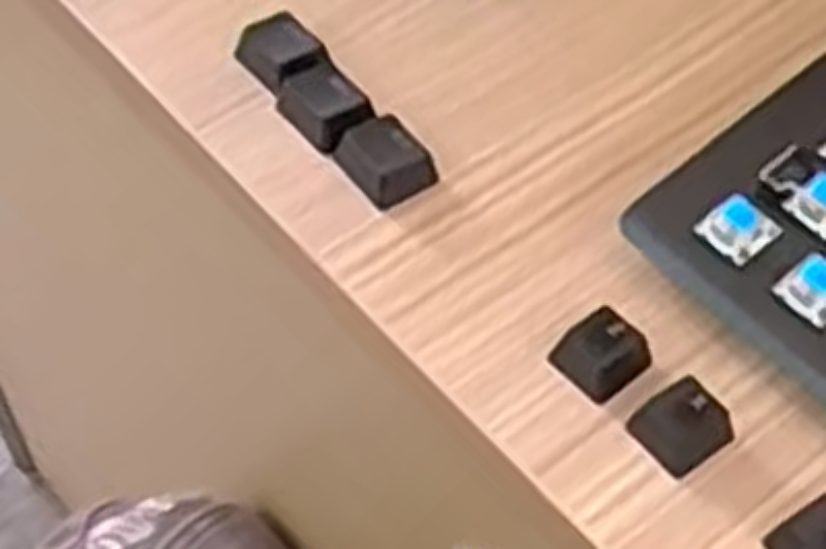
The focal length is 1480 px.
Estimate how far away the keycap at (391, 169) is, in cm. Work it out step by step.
Endpoints: (353, 125), (417, 195)
Actual size ≈ 2.3 cm
Size in the image = sqrt((417 - 353)^2 + (195 - 125)^2) = 95 px
Distance = focal length * actual size / size in the image = 1480 * 2.3 / 95 = 35.8 cm
